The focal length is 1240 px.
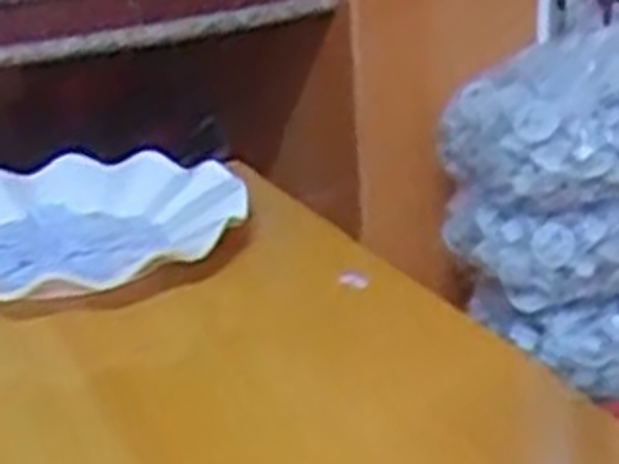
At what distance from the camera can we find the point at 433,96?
117.8 centimetres

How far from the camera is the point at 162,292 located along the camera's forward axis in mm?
578

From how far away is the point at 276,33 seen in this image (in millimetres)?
1055

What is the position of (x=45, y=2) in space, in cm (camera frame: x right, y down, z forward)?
(-20.4, -17.8, 95.0)

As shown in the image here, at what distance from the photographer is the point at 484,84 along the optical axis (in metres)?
0.966

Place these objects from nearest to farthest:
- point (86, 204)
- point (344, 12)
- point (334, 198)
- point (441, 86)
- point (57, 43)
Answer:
point (86, 204), point (57, 43), point (344, 12), point (441, 86), point (334, 198)

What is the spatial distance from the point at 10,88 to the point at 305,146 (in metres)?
0.325

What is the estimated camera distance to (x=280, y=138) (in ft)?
3.846

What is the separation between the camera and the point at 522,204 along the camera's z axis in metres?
0.944

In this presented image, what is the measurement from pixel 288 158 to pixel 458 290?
0.212 m

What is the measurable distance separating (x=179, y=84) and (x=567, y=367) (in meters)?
0.394

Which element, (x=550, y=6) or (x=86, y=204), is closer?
(x=86, y=204)

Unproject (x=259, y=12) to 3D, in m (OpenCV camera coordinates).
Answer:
(-0.040, -0.173, 0.986)

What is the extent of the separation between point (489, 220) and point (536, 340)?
0.106 m

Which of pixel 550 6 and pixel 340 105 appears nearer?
pixel 550 6

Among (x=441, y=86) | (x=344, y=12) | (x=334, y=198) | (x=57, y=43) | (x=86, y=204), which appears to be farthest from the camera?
(x=334, y=198)

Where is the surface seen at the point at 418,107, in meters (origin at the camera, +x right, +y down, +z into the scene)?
(0.099, -0.115, 1.168)

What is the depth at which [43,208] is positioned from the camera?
69.3 centimetres

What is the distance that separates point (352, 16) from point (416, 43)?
0.105 metres

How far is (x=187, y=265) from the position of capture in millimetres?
584

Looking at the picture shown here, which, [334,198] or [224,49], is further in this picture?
[334,198]

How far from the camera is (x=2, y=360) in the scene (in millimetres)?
556
